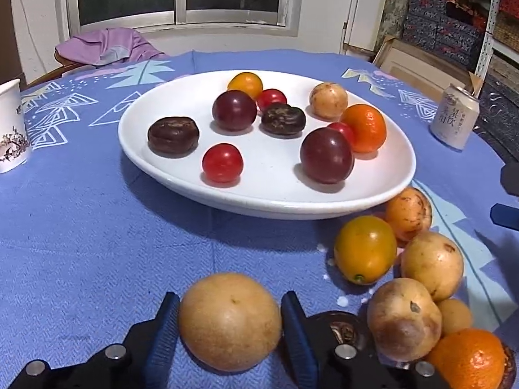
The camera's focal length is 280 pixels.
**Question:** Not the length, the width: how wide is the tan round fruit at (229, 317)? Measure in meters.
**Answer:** about 0.04 meters

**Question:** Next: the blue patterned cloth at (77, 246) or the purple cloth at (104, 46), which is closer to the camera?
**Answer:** the blue patterned cloth

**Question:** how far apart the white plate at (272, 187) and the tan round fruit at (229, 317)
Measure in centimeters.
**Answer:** about 11 centimeters

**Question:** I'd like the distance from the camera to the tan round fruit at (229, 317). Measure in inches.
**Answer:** about 4 inches

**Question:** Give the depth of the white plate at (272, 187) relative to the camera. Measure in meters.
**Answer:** about 0.19 meters

